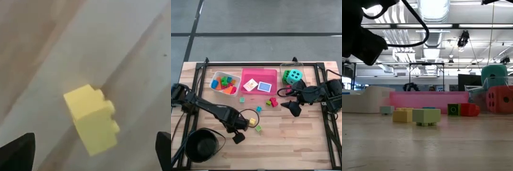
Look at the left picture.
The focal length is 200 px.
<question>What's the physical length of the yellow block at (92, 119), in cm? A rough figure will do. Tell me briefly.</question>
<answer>The real-world length of the yellow block at (92, 119) comes to approximately 4 centimeters.</answer>
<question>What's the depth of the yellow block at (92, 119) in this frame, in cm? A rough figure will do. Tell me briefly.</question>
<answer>From where the picture was taken, the yellow block at (92, 119) is about 11 centimeters away.</answer>
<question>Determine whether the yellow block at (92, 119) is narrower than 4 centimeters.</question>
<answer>Yes</answer>
